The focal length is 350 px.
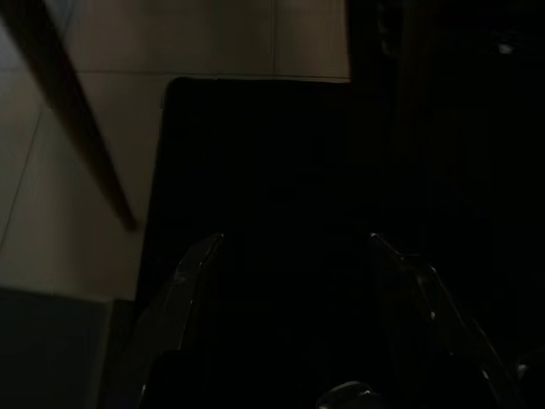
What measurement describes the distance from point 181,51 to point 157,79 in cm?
10.6

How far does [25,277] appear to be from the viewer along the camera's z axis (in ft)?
2.537

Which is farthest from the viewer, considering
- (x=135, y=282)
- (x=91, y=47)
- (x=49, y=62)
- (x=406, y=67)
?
(x=91, y=47)

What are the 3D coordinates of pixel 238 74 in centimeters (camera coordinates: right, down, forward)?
(-9.2, -35.0, 93.4)

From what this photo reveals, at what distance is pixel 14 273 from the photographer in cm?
77.5

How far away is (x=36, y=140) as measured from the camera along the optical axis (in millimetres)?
885

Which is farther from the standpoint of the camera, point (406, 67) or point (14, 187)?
point (14, 187)

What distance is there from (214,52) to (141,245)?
21.81 inches

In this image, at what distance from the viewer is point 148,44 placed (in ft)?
3.172

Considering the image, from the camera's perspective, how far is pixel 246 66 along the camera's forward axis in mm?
943

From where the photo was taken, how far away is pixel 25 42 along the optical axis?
383mm

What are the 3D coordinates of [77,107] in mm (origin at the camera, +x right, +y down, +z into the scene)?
(-264, -132, 473)

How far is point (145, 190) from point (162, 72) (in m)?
0.339

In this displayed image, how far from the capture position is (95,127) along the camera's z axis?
522 millimetres

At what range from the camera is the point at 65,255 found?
31.19 inches

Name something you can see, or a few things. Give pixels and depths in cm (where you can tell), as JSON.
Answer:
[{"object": "table leg", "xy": [71, 119], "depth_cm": 48.1}, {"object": "black mat", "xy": [256, 153]}]

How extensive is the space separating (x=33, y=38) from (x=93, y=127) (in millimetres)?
151

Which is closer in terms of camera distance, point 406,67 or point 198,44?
point 406,67
